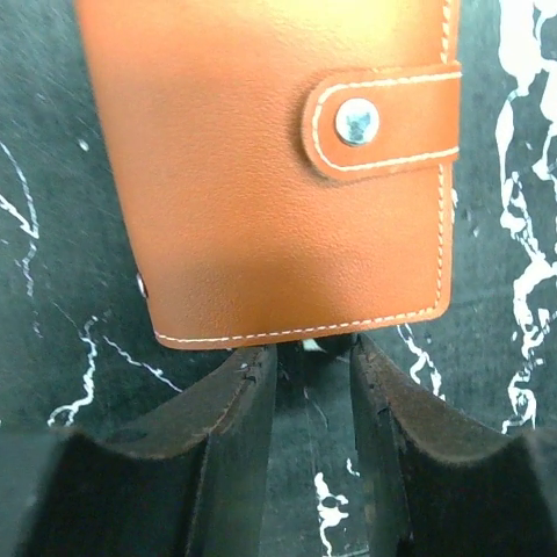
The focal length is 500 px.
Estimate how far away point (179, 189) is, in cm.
10.8
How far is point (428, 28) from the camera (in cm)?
10.4
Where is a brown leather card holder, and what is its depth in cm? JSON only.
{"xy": [277, 103], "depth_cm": 10.2}
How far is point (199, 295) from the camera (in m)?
0.12
